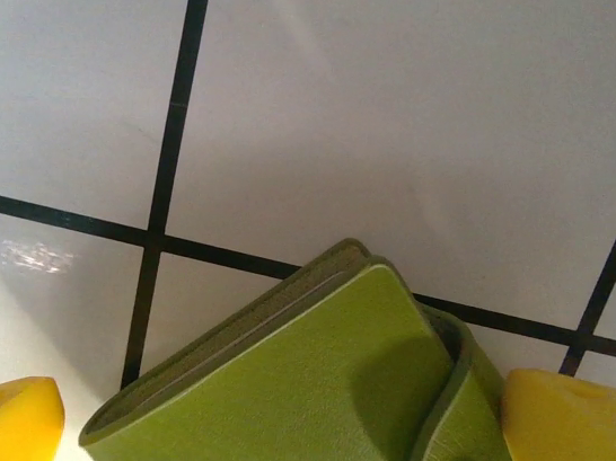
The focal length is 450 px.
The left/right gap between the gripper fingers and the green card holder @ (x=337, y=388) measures 1 cm right.
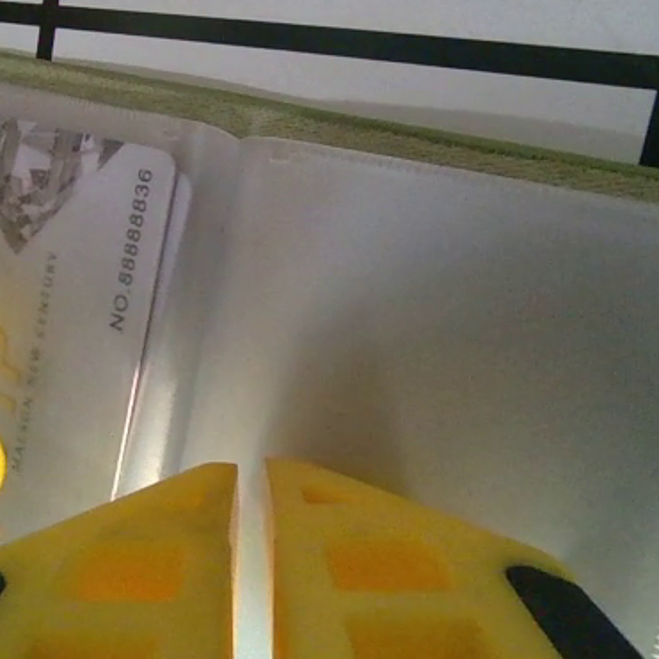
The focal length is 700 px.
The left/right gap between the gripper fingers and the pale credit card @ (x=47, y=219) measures 3 cm left.
